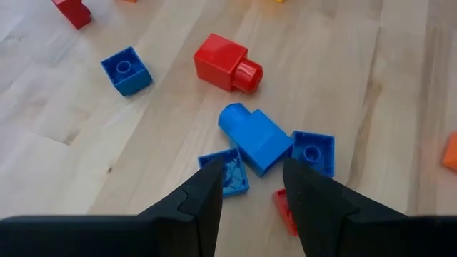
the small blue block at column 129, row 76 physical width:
3.2 cm.
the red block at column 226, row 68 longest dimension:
6.0 cm.
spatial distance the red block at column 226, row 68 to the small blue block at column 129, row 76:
8.9 cm.
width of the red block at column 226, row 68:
4.1 cm.
